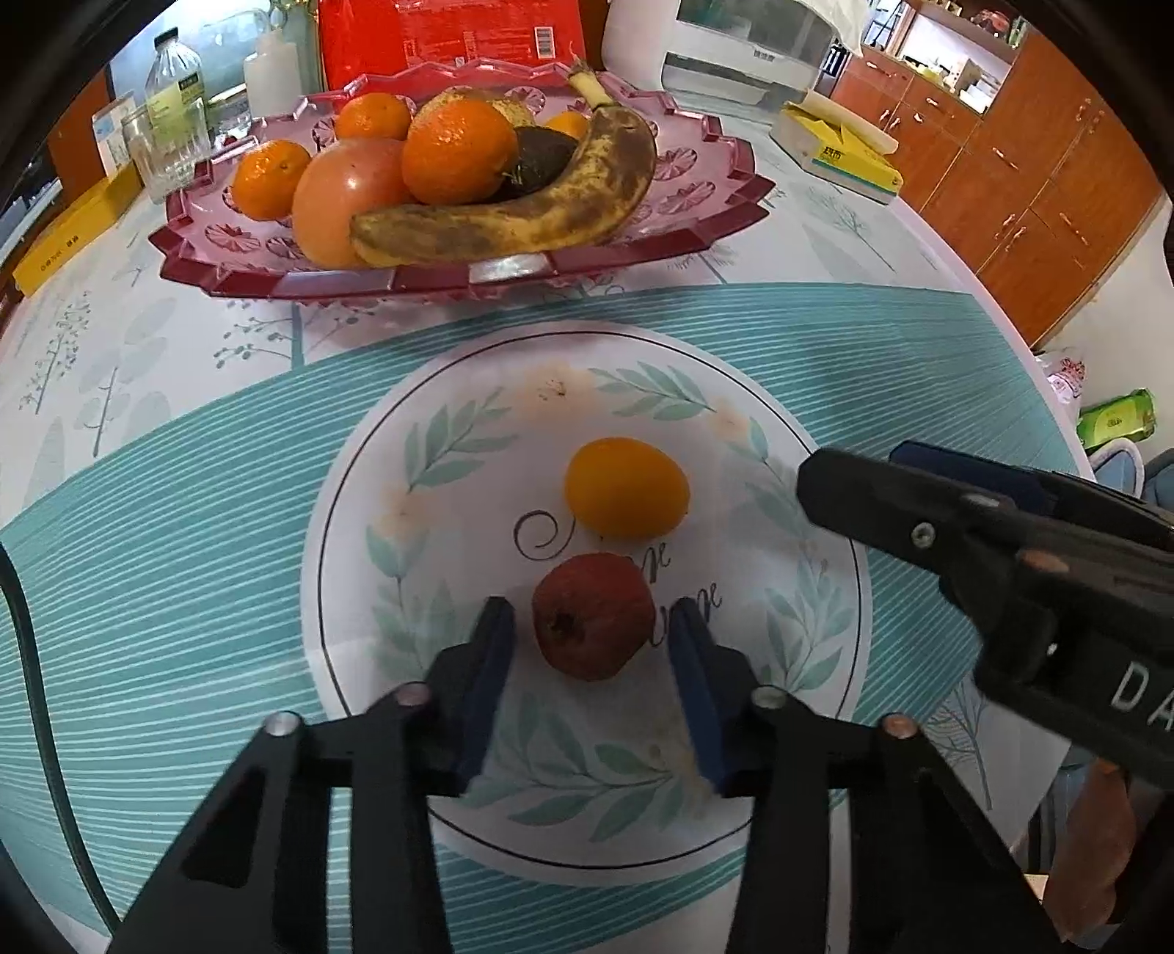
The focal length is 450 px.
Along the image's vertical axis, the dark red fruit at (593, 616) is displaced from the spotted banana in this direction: down.
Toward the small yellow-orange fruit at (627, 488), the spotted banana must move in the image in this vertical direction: down.
